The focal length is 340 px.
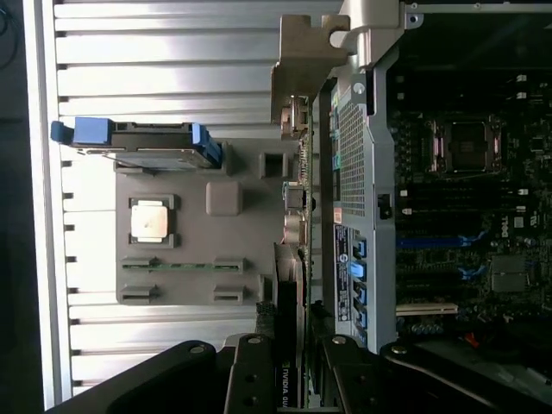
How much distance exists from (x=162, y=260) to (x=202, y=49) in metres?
0.267

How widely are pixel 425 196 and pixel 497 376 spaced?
20.3cm

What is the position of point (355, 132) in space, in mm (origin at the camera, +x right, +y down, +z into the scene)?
(73, -72, 310)

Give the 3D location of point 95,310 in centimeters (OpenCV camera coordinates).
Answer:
(-22.8, 12.6, 42.7)

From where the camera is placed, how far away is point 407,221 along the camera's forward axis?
1.356 feet

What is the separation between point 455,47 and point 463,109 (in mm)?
91

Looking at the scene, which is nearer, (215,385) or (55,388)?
(215,385)

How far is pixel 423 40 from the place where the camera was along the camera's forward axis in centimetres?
32.3

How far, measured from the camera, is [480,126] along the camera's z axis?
1.350 feet

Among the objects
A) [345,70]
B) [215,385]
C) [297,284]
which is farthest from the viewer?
[345,70]

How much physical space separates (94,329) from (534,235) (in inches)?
22.32

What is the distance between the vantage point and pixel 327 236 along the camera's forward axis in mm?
416

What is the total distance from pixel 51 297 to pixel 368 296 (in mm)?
389

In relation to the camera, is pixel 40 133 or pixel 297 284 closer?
pixel 297 284

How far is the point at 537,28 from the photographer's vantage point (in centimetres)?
30.7

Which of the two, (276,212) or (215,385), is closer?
(215,385)

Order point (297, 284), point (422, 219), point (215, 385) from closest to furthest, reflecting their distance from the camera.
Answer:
point (215, 385) < point (297, 284) < point (422, 219)

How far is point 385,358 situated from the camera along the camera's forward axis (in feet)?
0.316

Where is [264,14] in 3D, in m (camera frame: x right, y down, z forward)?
(-0.014, -0.246, 0.421)

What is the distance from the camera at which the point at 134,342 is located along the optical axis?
42.8 cm

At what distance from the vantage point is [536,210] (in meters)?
0.419

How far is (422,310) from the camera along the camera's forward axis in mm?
408

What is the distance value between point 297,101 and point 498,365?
375 millimetres
